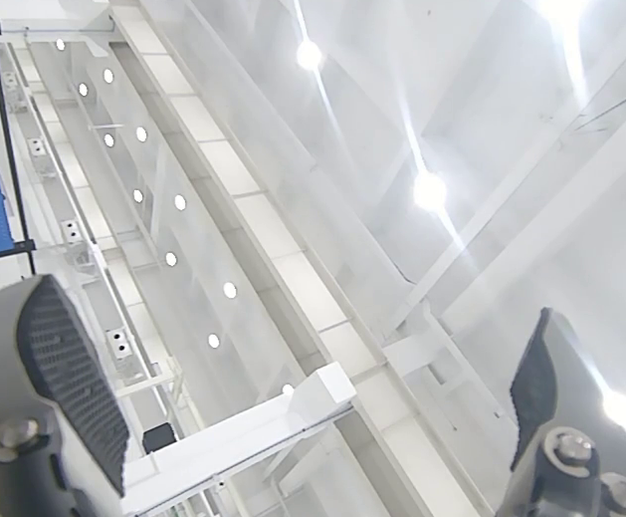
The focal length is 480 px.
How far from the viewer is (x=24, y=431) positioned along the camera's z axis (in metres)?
0.077

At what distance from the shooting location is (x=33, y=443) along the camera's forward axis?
0.254 feet

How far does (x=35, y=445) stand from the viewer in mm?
78

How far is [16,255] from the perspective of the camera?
293.6cm

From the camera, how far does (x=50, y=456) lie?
3.05 inches
